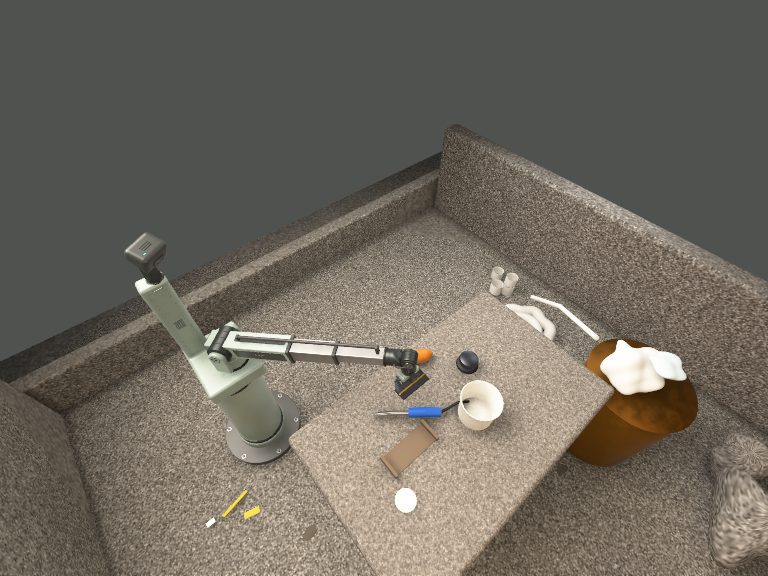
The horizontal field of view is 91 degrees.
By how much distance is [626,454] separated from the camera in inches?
85.60

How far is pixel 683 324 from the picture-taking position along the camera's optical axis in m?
2.561

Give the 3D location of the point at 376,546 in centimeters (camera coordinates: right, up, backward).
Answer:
(-2.9, -99.8, -144.6)

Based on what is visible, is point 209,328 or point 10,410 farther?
point 209,328

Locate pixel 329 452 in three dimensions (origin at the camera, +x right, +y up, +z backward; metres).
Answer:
(-0.243, -0.732, -1.667)

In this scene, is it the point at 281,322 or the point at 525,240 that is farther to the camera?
the point at 525,240

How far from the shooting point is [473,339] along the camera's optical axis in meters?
2.057

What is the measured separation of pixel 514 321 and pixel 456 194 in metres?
1.871

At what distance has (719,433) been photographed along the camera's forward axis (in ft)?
8.262

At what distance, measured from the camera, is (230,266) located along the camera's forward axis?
345.2cm

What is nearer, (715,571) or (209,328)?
(715,571)

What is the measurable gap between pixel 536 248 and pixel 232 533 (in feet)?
9.784

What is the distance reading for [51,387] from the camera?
2.391 m

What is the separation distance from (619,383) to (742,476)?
0.881 meters

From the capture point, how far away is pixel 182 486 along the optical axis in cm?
227.3

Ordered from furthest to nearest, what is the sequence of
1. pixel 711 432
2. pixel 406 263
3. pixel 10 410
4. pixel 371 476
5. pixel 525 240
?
pixel 406 263, pixel 525 240, pixel 711 432, pixel 10 410, pixel 371 476

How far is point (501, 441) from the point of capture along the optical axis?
5.598 feet

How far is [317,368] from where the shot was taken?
279.4cm

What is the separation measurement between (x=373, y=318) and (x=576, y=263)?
1.683 m

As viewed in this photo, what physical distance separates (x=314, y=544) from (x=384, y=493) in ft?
2.867

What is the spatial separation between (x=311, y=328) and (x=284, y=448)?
3.106 feet

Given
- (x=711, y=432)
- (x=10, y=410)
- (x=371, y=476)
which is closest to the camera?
(x=371, y=476)

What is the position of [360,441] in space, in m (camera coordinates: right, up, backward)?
(-0.107, -0.696, -1.699)
